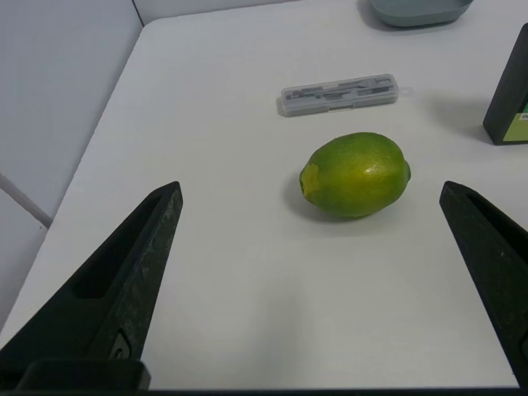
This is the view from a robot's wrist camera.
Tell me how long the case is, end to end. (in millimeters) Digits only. 131
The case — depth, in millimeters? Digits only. 385
